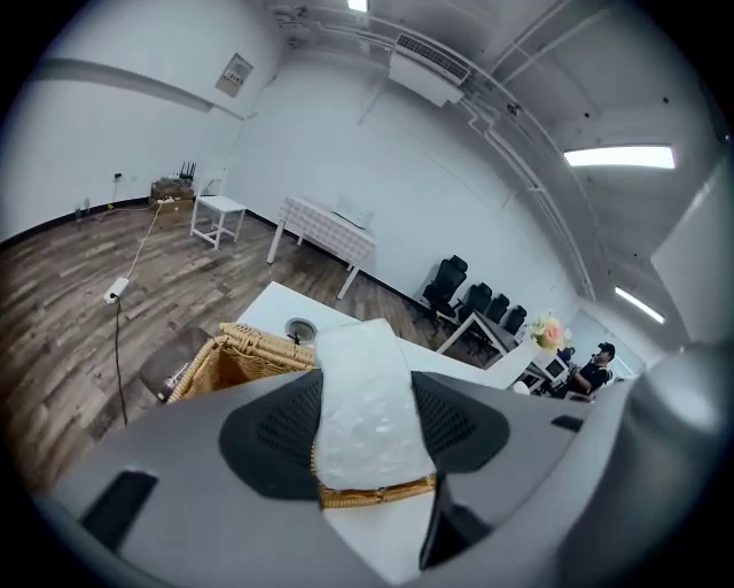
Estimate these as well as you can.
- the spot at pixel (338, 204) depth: 1.91 m.
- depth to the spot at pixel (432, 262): 2.77 m.
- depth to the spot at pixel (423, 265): 2.80 m.
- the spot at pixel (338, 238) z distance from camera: 1.61 m.
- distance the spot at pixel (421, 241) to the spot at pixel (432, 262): 0.41 m.
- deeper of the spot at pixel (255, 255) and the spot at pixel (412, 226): The spot at pixel (412, 226).
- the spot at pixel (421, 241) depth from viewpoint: 2.64 m.
